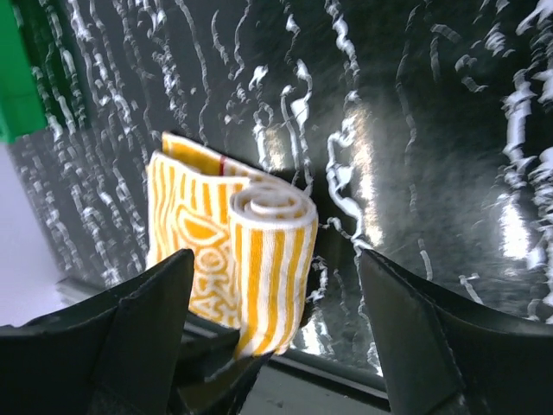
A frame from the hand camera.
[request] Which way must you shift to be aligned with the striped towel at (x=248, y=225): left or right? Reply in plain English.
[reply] Left, that's it.
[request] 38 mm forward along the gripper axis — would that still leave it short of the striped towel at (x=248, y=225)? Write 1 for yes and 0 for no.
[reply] 1
